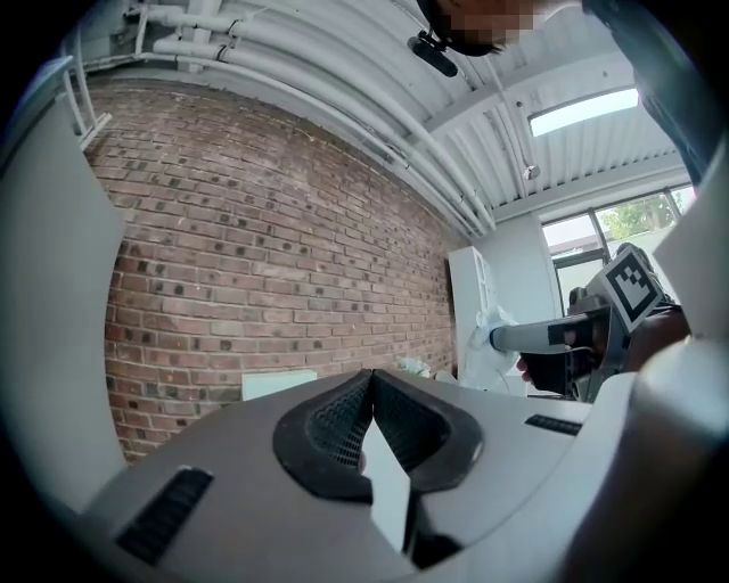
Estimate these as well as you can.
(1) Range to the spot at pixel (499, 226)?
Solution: 220.8 cm
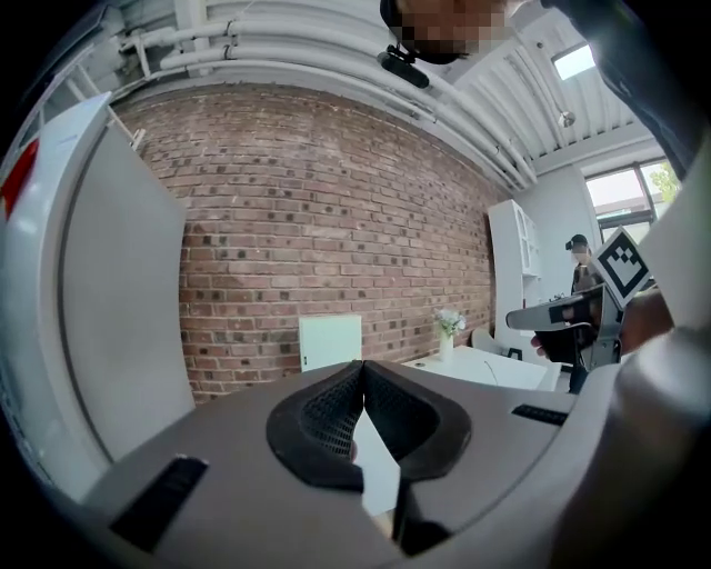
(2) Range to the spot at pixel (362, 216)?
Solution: 82.6 cm
